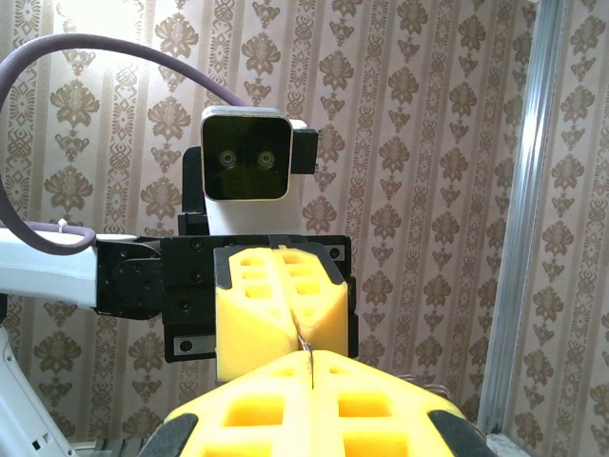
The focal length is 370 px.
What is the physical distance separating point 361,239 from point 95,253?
21.00 inches

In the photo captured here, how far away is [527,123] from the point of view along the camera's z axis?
79.8 cm

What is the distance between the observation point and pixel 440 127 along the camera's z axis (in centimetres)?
76.1

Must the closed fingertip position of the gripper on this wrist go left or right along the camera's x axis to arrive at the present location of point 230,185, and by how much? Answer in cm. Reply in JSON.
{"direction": "left", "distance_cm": 3.9}

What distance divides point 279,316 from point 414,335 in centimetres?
73.8

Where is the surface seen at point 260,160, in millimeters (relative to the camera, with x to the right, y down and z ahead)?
(-23, -33, 181)

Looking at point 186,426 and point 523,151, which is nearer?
point 186,426

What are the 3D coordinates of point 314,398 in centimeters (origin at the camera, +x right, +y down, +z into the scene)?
(0.1, 3.1, 6.8)

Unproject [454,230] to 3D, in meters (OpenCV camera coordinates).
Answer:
(0.314, 0.006, 0.792)

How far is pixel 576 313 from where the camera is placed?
0.70m

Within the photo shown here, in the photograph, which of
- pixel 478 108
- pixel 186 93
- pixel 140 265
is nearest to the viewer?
pixel 140 265

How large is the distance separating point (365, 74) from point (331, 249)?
594 millimetres

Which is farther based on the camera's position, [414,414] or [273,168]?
[273,168]

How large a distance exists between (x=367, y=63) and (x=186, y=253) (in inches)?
25.35

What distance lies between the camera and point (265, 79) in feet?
2.15

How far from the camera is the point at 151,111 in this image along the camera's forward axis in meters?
0.61

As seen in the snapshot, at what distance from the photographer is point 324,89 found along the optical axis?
0.69m

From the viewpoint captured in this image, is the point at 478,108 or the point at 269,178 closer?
the point at 269,178

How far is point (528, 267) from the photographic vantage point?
80.4 centimetres

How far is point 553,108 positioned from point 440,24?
0.30m

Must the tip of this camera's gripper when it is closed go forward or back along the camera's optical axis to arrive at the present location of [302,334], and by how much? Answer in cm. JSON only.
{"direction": "forward", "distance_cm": 2.0}

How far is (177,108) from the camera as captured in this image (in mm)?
619

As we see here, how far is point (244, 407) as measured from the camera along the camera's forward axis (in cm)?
7.1

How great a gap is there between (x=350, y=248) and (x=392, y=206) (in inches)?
22.09

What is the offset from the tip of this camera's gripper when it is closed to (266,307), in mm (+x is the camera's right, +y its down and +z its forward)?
(-14, -9, 29)

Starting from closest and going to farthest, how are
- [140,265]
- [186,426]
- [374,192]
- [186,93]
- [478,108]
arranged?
[186,426], [140,265], [186,93], [374,192], [478,108]

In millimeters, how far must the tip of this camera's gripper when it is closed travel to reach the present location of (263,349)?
27
